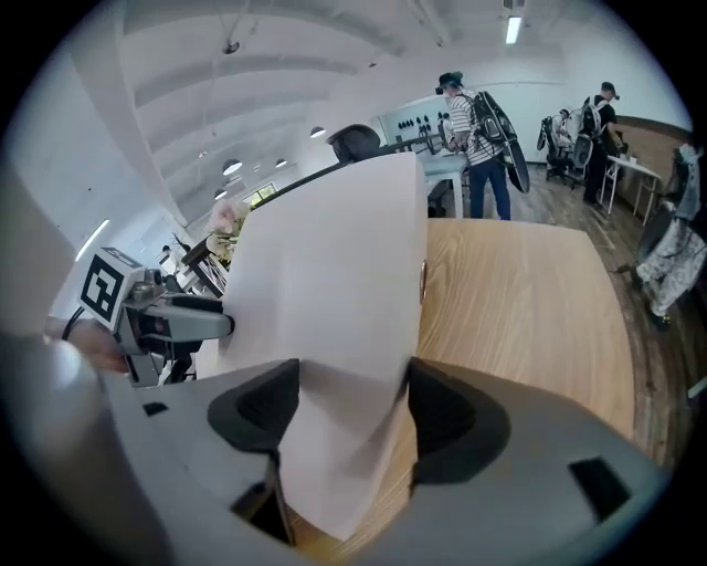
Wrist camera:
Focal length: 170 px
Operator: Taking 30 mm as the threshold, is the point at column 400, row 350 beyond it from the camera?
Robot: yes
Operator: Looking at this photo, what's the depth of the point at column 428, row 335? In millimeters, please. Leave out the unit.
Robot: 230
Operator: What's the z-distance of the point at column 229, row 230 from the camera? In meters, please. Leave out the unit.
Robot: 0.316
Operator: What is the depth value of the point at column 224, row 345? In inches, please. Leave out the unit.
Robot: 5.5
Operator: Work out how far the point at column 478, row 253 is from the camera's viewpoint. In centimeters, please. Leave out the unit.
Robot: 30.4
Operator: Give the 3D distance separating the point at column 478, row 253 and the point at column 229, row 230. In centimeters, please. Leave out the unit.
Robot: 55.0
